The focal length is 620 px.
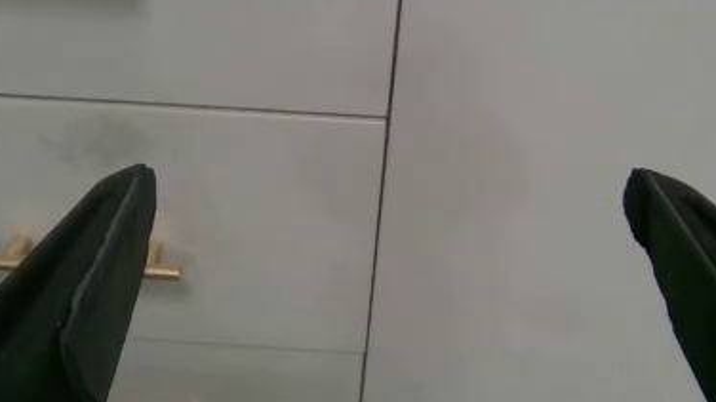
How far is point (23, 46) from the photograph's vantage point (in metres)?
0.338

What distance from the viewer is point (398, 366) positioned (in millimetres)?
538

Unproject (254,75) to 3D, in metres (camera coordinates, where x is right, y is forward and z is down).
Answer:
(-0.058, 0.348, -0.070)

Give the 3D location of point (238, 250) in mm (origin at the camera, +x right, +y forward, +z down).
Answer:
(-85, 442, 35)

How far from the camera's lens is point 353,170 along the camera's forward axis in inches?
15.45

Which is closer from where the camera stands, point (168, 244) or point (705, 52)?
point (705, 52)

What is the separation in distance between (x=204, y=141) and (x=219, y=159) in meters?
0.015

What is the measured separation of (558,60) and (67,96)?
27.8 cm

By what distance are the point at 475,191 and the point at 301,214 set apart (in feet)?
0.377

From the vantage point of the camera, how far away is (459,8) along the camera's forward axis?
0.321 m

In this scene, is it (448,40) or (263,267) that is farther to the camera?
(263,267)

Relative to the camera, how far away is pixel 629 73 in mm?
343

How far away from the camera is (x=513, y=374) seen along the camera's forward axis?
21.36 inches

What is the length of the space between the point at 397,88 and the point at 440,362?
10.76 inches

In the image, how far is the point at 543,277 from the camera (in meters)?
0.457

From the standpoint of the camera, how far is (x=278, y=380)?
55.6 cm

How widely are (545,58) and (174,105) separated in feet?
0.695

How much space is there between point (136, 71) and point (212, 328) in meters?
0.235

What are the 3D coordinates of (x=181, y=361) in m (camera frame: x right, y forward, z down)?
(-0.153, 0.537, 0.139)

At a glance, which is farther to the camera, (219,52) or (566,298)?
(566,298)

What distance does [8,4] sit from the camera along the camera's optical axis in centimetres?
32.1
